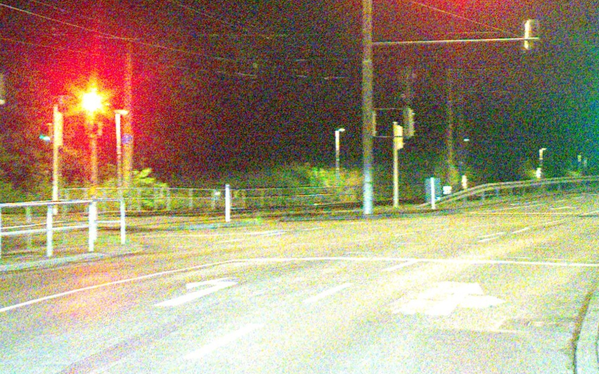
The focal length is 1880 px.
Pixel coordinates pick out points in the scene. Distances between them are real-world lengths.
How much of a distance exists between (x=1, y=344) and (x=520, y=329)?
16.8ft

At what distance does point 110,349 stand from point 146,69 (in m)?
65.0

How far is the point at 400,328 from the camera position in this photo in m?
17.7

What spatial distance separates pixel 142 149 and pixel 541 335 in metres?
63.2

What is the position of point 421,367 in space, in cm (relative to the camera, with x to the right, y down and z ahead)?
(94, 138, 1446)

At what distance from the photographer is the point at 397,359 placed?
14972 millimetres

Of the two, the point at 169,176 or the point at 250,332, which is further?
the point at 169,176

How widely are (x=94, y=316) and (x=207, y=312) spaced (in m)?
1.22

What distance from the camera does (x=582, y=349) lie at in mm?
16323

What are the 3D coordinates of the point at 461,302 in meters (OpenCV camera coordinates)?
(1.80, 1.28, 20.89)

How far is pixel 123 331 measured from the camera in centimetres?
1722

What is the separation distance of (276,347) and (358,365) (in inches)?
54.6

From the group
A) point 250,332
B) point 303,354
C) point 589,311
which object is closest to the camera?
point 303,354

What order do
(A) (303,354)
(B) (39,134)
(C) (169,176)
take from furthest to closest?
(C) (169,176)
(B) (39,134)
(A) (303,354)

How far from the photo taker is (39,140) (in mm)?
70020

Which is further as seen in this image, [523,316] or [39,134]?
[39,134]

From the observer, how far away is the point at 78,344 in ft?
52.7

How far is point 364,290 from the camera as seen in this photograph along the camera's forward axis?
22.8m

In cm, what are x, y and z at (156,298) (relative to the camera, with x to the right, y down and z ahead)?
(-164, 127, 2152)

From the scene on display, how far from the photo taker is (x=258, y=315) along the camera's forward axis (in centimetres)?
1880

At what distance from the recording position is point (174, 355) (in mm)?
15046

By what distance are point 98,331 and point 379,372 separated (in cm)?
399

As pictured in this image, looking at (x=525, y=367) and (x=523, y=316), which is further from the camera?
(x=523, y=316)
